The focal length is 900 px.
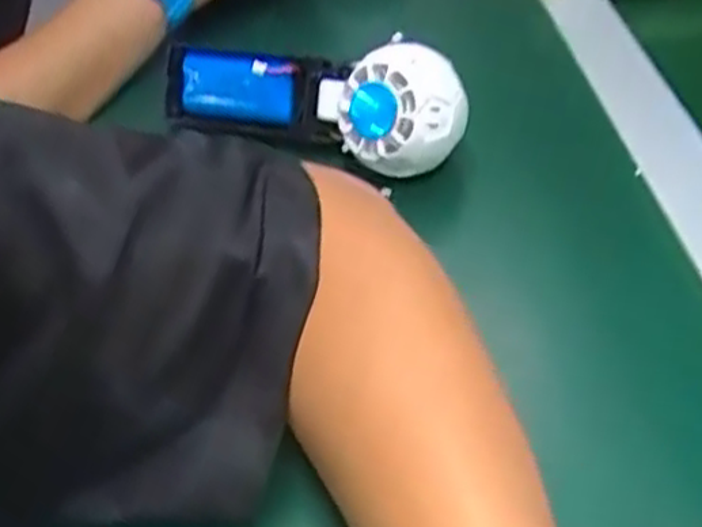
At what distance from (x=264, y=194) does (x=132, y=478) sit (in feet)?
0.362

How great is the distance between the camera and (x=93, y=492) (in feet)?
1.020

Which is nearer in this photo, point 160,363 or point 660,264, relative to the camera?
point 160,363

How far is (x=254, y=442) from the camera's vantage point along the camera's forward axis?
12.62 inches

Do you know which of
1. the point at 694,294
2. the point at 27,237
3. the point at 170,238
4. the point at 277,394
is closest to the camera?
the point at 27,237

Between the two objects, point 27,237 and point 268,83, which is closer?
point 27,237

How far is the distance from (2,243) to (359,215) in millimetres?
138

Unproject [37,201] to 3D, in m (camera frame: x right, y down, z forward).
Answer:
(-0.090, -0.018, 0.258)

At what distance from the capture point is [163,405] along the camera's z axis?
30.5 centimetres

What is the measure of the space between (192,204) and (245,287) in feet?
0.110

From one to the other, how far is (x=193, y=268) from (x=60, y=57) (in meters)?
0.344

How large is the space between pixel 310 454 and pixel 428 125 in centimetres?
18.6

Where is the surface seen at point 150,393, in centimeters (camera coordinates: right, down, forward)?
(-6.7, 4.3, 29.7)

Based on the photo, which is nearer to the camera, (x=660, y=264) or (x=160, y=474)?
(x=160, y=474)

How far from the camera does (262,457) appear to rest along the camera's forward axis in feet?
1.055

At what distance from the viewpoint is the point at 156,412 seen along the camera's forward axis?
0.304 metres

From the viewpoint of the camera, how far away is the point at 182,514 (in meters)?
0.322

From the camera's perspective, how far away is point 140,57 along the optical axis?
0.550m

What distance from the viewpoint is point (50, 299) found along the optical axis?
0.257 m

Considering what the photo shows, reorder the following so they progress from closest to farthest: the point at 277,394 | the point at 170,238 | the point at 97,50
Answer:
the point at 170,238
the point at 277,394
the point at 97,50

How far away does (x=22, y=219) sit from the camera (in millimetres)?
253

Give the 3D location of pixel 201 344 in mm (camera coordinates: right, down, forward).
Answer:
(-51, 27, 305)

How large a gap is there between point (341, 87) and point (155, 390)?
0.210m
